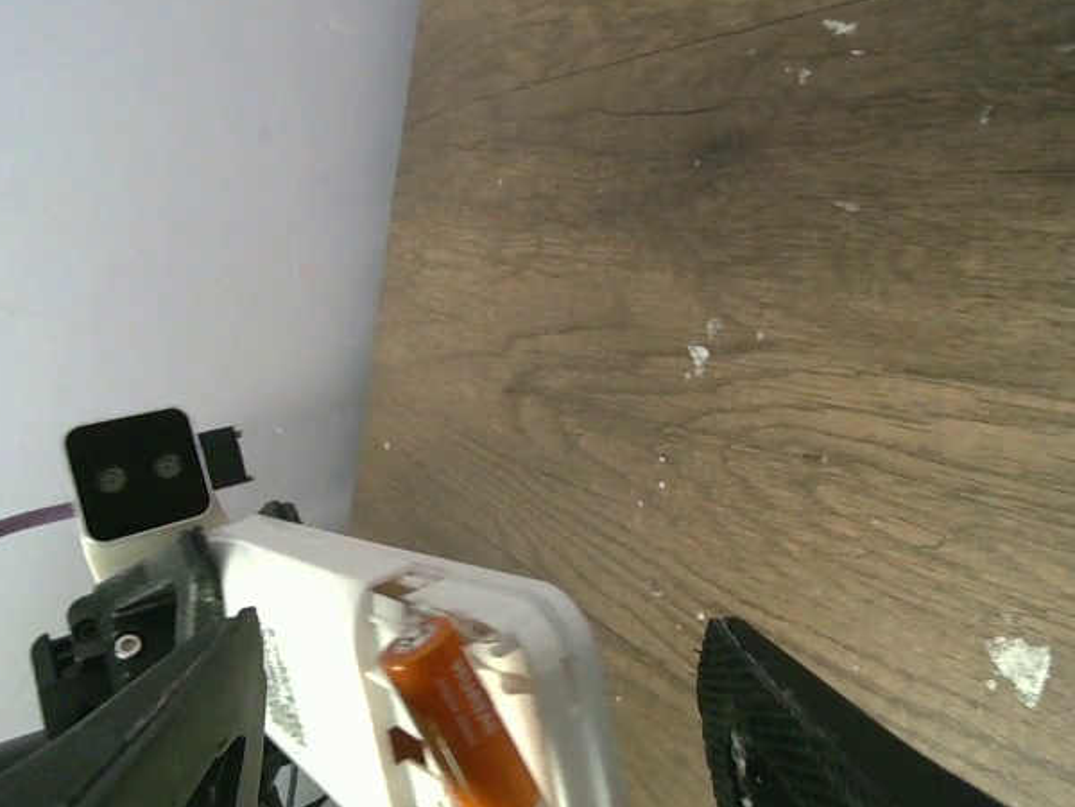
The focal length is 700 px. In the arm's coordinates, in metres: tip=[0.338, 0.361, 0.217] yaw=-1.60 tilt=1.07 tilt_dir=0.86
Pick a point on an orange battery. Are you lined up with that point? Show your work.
Orange battery: at (491, 784)
Where the gripper would land if lowered vertically: (1059, 578)
Gap right in the image: about 0.009 m (as if seen from straight overhead; perspective puts the point's pixel left of the landing spot)
Gap up in the image: about -0.012 m
Image right, in the arm's axes = (cos(yaw), sin(yaw)) = (cos(-1.60), sin(-1.60)) = (-0.029, -1.000)
Image up, in the arm's axes = (-sin(yaw), cos(yaw)) = (1.000, -0.029)
Move = gap right * image right + gap up * image up = 0.009 * (-0.029, -1.000) + (-0.012) * (1.000, -0.029) = (-0.012, -0.009) m
New position = tip + move = (0.338, 0.361) + (-0.012, -0.009) = (0.326, 0.352) m
Distance to move = sqrt((-0.012)^2 + (-0.009)^2) = 0.015 m
Lined up (within 0.02 m)? 0.015 < 0.02, so yes
